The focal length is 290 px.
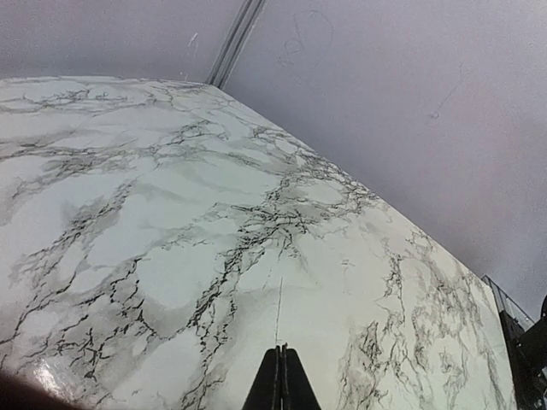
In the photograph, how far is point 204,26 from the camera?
1.613 feet

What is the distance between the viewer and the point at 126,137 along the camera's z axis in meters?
0.257

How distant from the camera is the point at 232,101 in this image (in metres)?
0.536

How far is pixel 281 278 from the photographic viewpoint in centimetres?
20.6

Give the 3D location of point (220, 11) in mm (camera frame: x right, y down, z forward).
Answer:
(-119, -412, 491)

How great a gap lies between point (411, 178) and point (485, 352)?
13.02 inches

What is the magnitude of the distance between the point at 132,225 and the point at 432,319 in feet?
0.924

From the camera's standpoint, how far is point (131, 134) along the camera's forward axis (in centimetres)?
26.7

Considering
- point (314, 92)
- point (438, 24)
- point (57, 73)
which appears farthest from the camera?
point (314, 92)

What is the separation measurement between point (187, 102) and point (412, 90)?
1.273 feet

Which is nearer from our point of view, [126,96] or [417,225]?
[126,96]

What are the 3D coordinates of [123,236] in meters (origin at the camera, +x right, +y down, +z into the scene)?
(-0.099, 0.016, 0.166)

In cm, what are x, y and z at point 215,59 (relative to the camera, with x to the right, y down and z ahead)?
(-14.2, -34.3, 58.1)

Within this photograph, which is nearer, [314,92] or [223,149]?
[223,149]

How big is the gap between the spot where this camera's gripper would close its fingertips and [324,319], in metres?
0.106

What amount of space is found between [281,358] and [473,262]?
0.546 metres

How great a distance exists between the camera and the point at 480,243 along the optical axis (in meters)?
0.456

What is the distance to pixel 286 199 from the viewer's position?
309 mm

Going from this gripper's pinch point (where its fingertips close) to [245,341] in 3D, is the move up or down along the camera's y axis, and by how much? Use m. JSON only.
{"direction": "down", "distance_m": 0.020}

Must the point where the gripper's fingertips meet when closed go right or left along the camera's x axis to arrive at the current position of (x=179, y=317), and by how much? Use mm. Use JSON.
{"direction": "left", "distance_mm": 54}

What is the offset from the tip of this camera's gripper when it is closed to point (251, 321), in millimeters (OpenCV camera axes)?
(-17, 13, 70)

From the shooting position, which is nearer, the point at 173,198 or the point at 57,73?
the point at 173,198

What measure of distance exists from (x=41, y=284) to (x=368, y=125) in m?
0.527

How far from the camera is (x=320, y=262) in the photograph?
24.5 centimetres

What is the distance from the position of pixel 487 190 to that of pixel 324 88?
366 mm

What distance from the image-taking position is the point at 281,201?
11.87 inches

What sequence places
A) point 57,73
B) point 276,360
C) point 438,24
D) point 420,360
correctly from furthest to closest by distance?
point 438,24 → point 57,73 → point 420,360 → point 276,360
